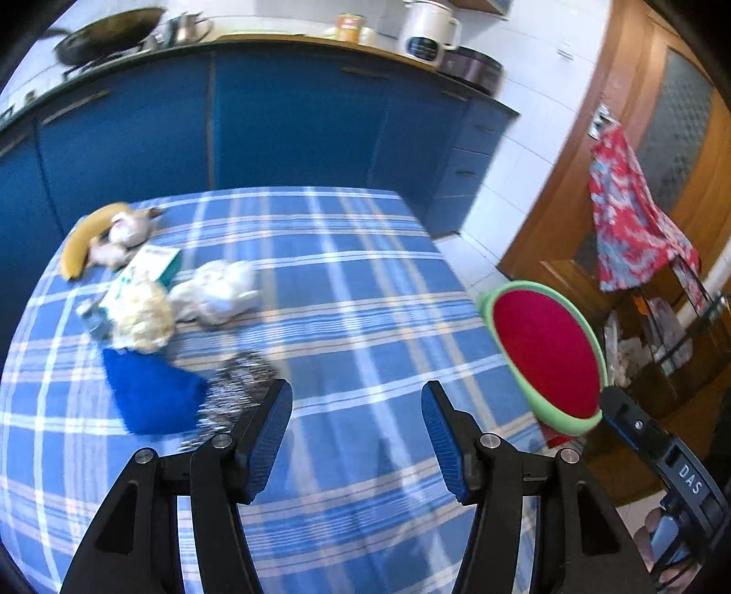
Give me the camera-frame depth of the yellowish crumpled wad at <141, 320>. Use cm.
roughly 15.2 cm
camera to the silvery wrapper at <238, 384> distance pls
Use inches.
roughly 6.0 in
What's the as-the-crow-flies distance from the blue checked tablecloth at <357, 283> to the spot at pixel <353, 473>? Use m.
roughly 0.177 m
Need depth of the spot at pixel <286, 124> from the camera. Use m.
roughly 0.526 m
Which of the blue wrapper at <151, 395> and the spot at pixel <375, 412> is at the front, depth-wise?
the blue wrapper at <151, 395>
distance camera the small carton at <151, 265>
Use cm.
roughly 21.7 cm
